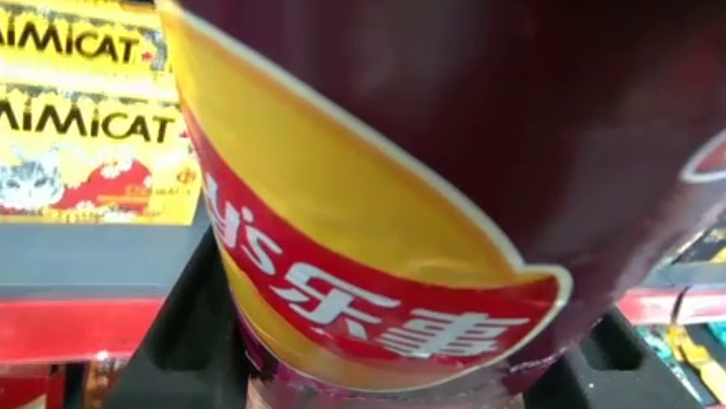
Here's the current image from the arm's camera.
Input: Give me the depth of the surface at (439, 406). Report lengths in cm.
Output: approx. 8.2 centimetres
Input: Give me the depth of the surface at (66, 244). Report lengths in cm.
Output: approx. 33.7 centimetres
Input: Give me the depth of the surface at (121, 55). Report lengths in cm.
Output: approx. 39.2 centimetres
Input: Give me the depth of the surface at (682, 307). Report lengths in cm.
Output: approx. 58.7 centimetres
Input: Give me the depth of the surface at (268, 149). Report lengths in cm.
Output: approx. 4.9 centimetres
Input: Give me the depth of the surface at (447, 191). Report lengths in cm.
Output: approx. 4.7 centimetres
